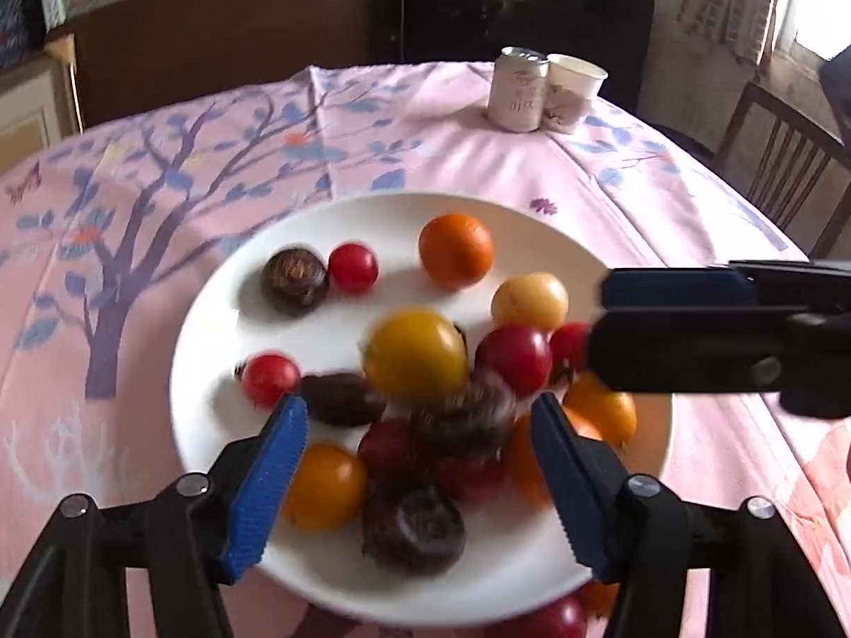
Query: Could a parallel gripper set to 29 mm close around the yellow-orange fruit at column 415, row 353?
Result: No
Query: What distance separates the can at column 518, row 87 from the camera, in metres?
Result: Approx. 0.424 m
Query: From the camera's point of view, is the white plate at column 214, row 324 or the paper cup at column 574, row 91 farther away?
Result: The paper cup
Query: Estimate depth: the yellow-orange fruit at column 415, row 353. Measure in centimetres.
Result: Approx. 16.2 cm
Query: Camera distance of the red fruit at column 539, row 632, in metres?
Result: Approx. 0.118 m
